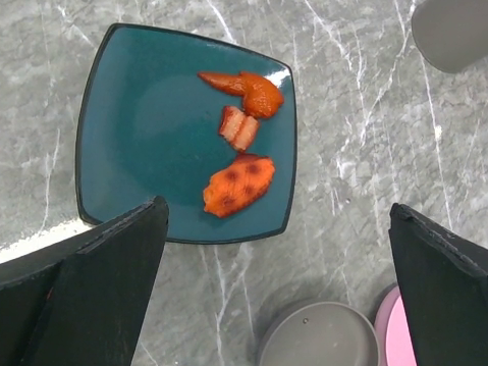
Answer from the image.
is the food at pixel column 240, row 184 on the gripper's right side
True or false? Answer: False
How far do I need to slide sideways to line up with the teal plate at pixel column 148, row 140? A rough figure will do. Answer: That's 118 mm left.
How far forward is the food at pixel column 240, row 184, measured from the fingertips along where the gripper points? A rough figure will do. Answer: 124 mm from the fingertips.
